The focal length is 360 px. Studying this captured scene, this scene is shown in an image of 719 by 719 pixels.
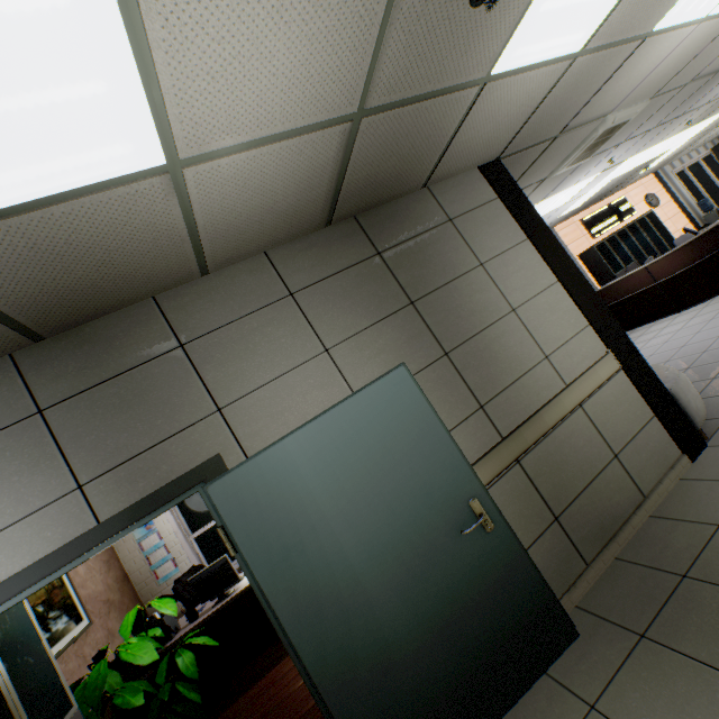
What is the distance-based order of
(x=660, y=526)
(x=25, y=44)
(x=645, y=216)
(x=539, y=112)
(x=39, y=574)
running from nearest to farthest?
1. (x=25, y=44)
2. (x=39, y=574)
3. (x=660, y=526)
4. (x=539, y=112)
5. (x=645, y=216)

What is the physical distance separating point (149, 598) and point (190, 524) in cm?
118

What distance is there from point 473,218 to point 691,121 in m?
8.77

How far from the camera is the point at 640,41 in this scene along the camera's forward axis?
9.95 feet

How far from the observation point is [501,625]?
218 centimetres

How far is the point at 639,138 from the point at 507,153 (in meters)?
4.99

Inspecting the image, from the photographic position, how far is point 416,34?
1.67m

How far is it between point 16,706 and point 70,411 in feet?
6.89

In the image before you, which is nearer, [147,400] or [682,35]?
[147,400]

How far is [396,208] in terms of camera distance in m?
3.09

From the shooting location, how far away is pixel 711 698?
1644 millimetres

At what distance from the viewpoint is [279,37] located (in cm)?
133

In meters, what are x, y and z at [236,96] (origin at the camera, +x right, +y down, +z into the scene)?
(-0.49, -1.06, 1.44)

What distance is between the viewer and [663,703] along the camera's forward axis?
5.66ft

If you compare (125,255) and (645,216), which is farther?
(645,216)

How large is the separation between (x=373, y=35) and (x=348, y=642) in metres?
3.02

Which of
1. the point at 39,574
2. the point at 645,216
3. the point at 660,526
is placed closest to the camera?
the point at 39,574

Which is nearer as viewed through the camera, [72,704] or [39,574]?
[39,574]

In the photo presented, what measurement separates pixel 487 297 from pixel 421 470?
1.62 m

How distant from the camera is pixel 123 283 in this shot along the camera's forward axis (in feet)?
6.77

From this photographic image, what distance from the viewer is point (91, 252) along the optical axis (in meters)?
1.73

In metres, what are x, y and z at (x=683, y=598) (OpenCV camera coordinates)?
(1.92, 1.41, 2.12)

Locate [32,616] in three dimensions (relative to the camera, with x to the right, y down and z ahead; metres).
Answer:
(-2.63, 2.06, 2.88)
